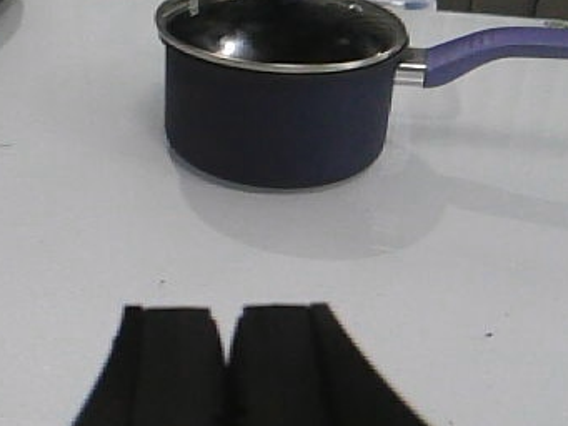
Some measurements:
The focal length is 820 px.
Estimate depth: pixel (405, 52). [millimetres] About 574 mm
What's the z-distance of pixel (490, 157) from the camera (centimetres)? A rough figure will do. About 61 cm
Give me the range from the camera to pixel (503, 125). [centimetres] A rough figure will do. About 66 cm
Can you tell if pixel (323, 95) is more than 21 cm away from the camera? Yep
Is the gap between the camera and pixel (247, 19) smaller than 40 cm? Nope
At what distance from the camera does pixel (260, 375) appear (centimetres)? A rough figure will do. About 10 cm
